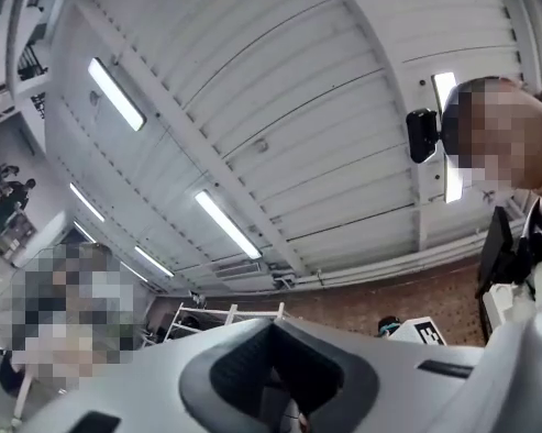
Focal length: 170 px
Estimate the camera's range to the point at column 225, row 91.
Approximately 1.41m.
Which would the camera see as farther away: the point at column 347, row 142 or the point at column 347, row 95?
The point at column 347, row 142.
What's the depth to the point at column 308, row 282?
Approximately 2.54m.
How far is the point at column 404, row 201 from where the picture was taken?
Approximately 1.73m.
